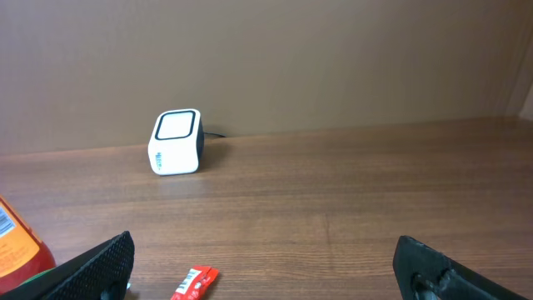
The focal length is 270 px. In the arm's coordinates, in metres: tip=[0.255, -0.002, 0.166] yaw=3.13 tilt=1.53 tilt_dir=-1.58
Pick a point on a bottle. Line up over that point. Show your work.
Bottle: at (27, 258)
Where the gripper would land: below the image
Offset right in the image ≈ -0.253 m
Offset up in the image ≈ 0.119 m
Image right, in the arm's axes = (cos(yaw), sin(yaw)) = (cos(3.13), sin(3.13)) = (-1.000, 0.012)
Image up, in the arm's axes = (-sin(yaw), cos(yaw)) = (-0.012, -1.000)
Move = offset right × image right + offset up × image up = -0.253 × (-1.000, 0.012) + 0.119 × (-0.012, -1.000) = (0.252, -0.122) m
Target = tip + move = (0.255, -0.002) + (0.252, -0.122) = (0.507, -0.124) m
Length of the move = √(0.252² + (-0.122)²) = 0.280 m
Already lined up (within 0.02 m)? 0.280 ≥ 0.02, so no
